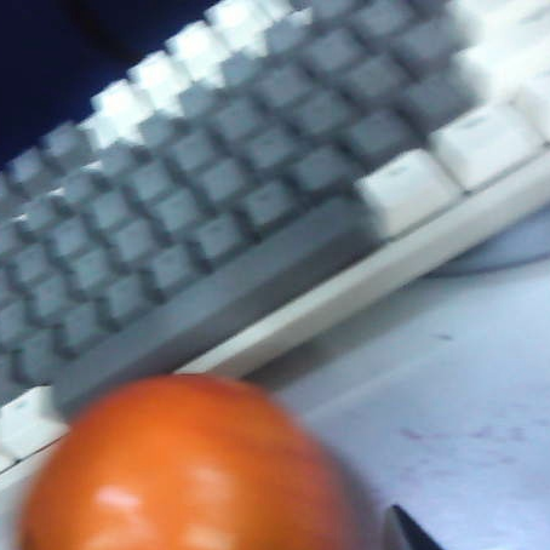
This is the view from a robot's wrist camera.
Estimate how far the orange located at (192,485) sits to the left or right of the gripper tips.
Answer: 0.1 inches to the right.
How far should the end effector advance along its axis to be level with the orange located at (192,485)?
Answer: 0.4 inches.
